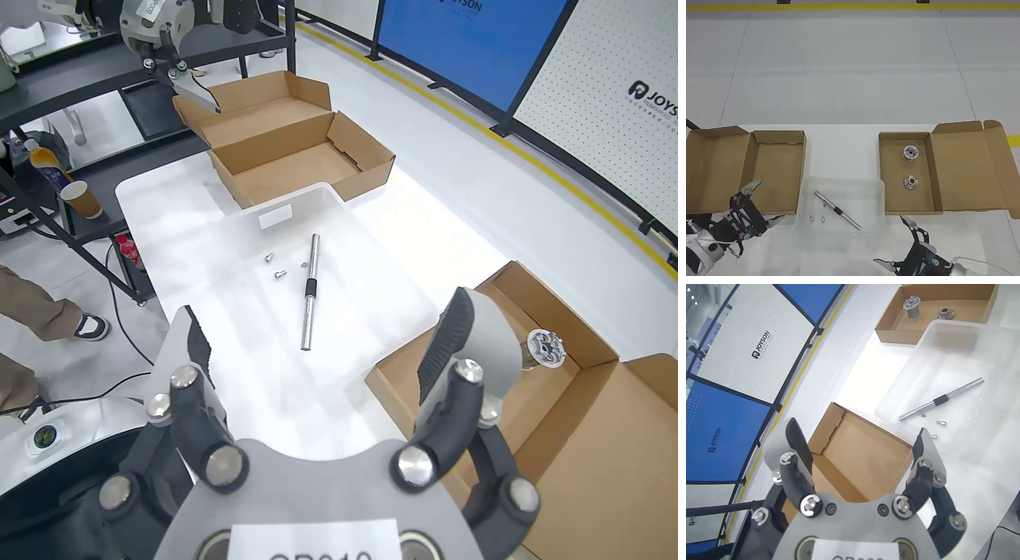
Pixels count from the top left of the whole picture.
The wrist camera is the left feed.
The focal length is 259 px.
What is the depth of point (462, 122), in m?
1.708
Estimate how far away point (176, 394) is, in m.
0.076
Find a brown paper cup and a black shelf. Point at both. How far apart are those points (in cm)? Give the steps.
Brown paper cup: pixel (82, 198), depth ≈ 67.9 cm
Black shelf: pixel (101, 225), depth ≈ 72.1 cm
Difference in the image plane ≈ 7.5 cm
Depth difference = 72.1 − 67.9 = 4.2 cm
Distance = √(difference in the image plane² + depth difference²) = √(7.5² + 4.2²) = 8.6 cm
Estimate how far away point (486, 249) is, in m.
0.512
